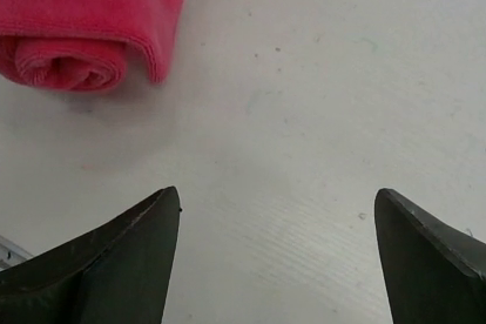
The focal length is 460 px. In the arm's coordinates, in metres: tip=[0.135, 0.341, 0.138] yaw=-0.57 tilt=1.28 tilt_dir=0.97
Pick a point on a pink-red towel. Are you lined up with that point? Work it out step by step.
Pink-red towel: pixel (61, 6)
Spot straight below the gripper: (254, 262)
Error right in the image: about -0.091 m
Error up in the image: about 0.090 m
Image right, in the arm's axes = (cos(yaw), sin(yaw)) = (cos(-0.57), sin(-0.57)) = (0.842, -0.540)
Image up, in the arm's axes = (-sin(yaw), cos(yaw)) = (0.540, 0.842)
Move = error right * image right + error up * image up = -0.091 * (0.842, -0.540) + 0.090 * (0.540, 0.842) = (-0.028, 0.125) m
Goal = tip + move = (0.135, 0.341) + (-0.028, 0.125) = (0.107, 0.466) m
Distance to move = sqrt((-0.028)^2 + 0.125^2) = 0.128 m
Lined up (within 0.02 m)? 0.128 >= 0.02, so no
